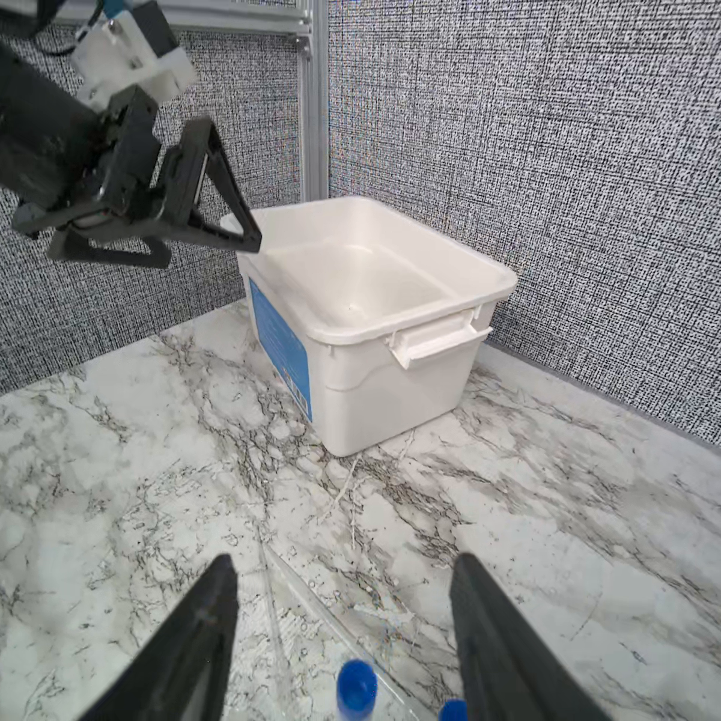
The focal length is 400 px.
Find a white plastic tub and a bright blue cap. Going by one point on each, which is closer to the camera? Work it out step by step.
White plastic tub: pixel (373, 298), depth ≈ 65.4 cm
Bright blue cap: pixel (357, 677), depth ≈ 15.3 cm
Depths: 15.3 < 65.4
Closer: bright blue cap
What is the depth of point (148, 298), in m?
0.678
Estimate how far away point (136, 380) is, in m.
0.542
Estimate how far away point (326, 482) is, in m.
0.419
